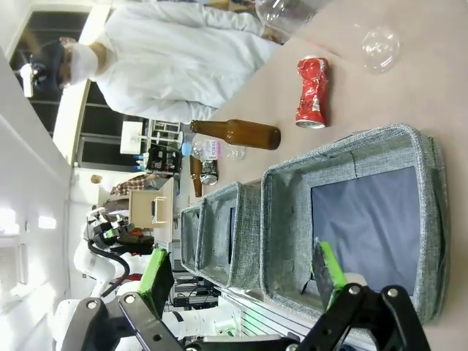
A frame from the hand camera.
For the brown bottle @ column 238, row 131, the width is 2.0 inches.
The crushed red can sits 16.3 inches from the camera.
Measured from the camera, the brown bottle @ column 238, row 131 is 20.4 inches away.
